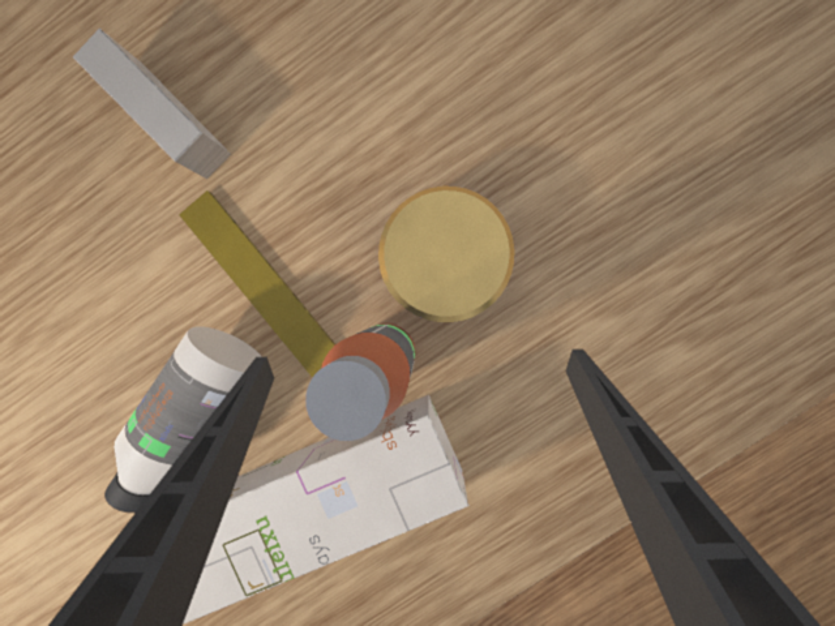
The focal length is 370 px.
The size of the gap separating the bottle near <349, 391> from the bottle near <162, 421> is 6 centimetres.
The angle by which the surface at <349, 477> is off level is 0°.
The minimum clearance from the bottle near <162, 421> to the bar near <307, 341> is 2 centimetres.
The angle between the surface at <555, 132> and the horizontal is 0°.
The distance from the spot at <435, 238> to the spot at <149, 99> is 20 centimetres.
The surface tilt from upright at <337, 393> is 90°.
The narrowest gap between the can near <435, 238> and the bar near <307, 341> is 6 centimetres.
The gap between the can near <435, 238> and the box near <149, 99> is 13 centimetres.
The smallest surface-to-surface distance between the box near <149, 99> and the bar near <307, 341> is 1 centimetre.
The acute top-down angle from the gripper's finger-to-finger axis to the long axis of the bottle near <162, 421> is 54°.
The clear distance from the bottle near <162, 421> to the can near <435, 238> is 10 centimetres.
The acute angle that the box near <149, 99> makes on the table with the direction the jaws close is 47°.
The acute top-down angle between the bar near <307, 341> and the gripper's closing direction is 52°.
